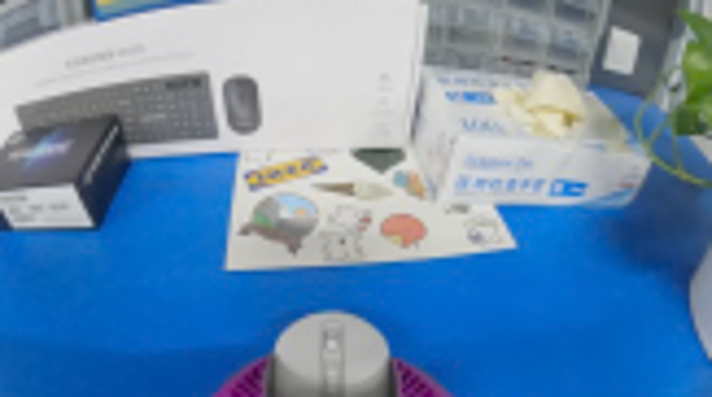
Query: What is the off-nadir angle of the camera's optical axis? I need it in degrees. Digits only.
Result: 48
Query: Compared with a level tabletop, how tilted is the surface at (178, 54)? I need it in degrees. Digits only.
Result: 89
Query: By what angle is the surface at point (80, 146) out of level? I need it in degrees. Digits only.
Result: 4
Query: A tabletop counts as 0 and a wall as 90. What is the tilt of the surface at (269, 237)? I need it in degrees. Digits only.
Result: 2
